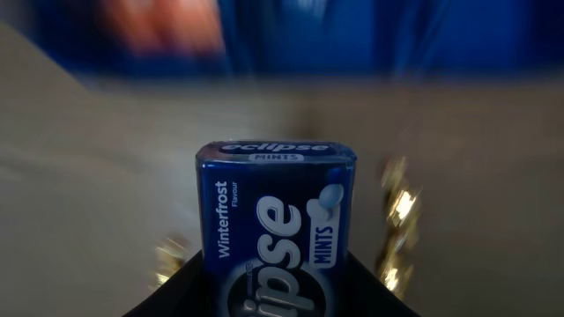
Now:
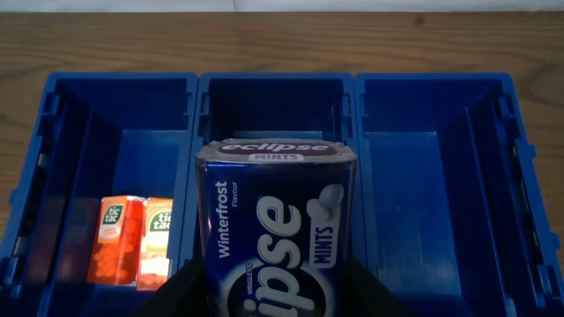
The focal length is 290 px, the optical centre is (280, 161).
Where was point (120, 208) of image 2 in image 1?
out of view
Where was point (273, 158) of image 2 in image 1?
moved
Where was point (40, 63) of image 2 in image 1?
out of view
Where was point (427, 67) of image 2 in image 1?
out of view
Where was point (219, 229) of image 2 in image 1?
on the gripper
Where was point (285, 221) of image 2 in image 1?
moved
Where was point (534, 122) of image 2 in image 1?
out of view
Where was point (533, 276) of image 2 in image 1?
out of view
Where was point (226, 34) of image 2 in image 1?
out of view
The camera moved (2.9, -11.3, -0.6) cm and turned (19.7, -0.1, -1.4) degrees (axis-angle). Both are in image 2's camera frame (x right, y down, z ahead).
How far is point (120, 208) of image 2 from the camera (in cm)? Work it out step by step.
Match in image 1: out of view, so can't triangulate
Estimated depth ≈ 20.8 cm
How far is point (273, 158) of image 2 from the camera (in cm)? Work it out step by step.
Match in image 1: it moved, so can't triangulate
Estimated depth ≈ 6.5 cm
